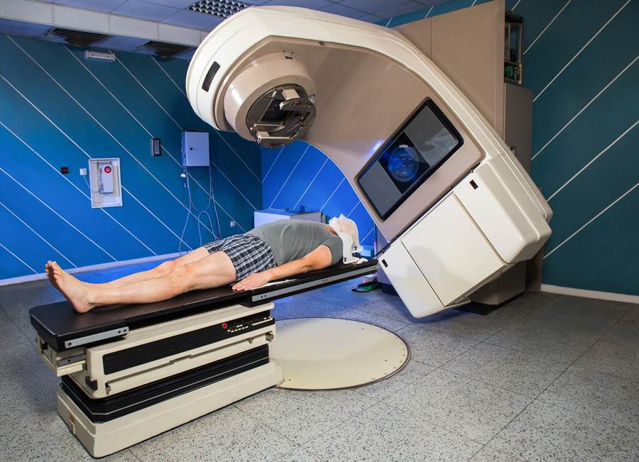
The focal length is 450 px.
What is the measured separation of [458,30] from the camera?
2.68m

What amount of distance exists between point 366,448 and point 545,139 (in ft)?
9.53

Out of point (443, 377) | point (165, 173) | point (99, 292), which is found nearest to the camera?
point (99, 292)

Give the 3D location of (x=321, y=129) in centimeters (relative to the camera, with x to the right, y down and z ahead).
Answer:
(1, -61, 273)

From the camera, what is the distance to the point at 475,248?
91.7 inches

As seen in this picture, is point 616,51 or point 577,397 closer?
point 577,397

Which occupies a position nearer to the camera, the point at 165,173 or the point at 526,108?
the point at 526,108

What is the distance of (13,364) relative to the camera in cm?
249

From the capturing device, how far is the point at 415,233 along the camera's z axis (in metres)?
2.58

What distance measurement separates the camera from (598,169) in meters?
3.35

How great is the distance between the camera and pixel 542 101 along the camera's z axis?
11.6ft

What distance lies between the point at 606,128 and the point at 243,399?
3.10 meters

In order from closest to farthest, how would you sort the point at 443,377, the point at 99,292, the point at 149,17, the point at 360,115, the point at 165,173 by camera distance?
the point at 99,292 < the point at 443,377 < the point at 360,115 < the point at 149,17 < the point at 165,173

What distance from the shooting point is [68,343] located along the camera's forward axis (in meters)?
1.55

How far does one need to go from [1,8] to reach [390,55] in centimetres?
323

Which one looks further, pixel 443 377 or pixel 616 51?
pixel 616 51

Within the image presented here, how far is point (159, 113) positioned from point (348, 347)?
377 centimetres

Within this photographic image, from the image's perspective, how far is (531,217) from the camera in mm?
2240

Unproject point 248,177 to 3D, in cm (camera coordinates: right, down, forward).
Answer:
(-93, -70, 594)

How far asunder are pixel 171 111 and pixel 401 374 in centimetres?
417

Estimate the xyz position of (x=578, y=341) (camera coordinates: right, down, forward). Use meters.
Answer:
(1.50, 0.64, 2.63)

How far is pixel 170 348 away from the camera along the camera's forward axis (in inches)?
70.6

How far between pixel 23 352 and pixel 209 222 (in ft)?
10.2
